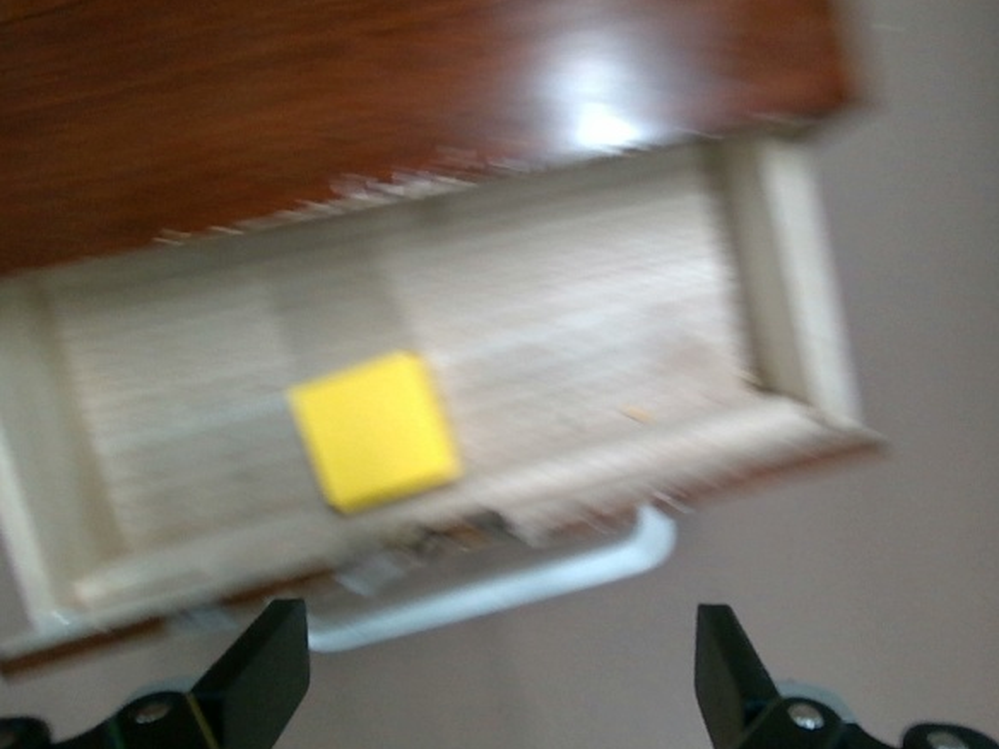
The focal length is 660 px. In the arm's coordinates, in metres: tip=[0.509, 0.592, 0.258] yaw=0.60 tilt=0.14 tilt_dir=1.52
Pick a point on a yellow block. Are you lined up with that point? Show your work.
Yellow block: pixel (370, 419)
Where the gripper would land: (501, 538)
Gap right in the picture ≈ -0.049 m
Gap up in the picture ≈ 0.046 m
Picture right, in the arm's axes = (cos(yaw), sin(yaw)) = (cos(0.60), sin(0.60)) = (0.825, 0.565)
Picture up, in the arm's axes = (-sin(yaw), cos(yaw)) = (-0.565, 0.825)
Move = gap right * picture right + gap up * picture up = -0.049 * (0.825, 0.565) + 0.046 * (-0.565, 0.825) = (-0.066, 0.010) m
Goal = tip + move = (0.509, 0.592) + (-0.066, 0.010) = (0.443, 0.602) m
Length of the move = sqrt((-0.066)^2 + 0.010^2) = 0.067 m
Lined up (within 0.02 m)? 0.067 >= 0.02, so no
